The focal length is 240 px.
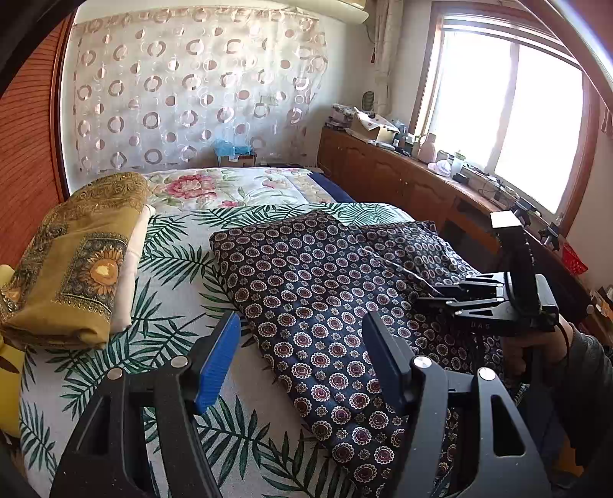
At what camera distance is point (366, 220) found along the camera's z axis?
1.345 ft

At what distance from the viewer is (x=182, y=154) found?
1.61 m

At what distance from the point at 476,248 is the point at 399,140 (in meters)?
1.05

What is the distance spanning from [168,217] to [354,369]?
1.063ft

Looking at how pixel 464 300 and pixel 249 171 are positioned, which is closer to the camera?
pixel 464 300

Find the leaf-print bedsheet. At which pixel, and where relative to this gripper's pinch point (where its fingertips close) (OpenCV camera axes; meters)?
[168, 264], offset (-0.152, -0.026, 0.112)

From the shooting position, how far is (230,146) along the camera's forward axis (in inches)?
65.73

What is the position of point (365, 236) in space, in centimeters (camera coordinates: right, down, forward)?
(8.9, -2.9, 31.8)

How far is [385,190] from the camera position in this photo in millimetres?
1523

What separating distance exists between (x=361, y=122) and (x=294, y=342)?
6.002 feet

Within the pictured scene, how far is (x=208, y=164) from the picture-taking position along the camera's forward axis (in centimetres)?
176.2

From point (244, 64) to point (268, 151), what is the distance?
0.83 metres

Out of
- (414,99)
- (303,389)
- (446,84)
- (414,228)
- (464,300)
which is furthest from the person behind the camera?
(414,99)

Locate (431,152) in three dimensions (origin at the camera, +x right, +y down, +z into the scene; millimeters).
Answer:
(898, -725, 1335)

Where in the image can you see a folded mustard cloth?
(72, 257)

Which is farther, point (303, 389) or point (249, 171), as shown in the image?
point (249, 171)

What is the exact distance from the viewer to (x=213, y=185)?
106.4 centimetres

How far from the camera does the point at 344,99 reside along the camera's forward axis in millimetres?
1859

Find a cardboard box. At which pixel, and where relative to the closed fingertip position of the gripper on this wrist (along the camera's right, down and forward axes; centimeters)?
(234, 155), offset (-51.5, -82.6, 154.1)

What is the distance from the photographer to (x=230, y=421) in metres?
0.13
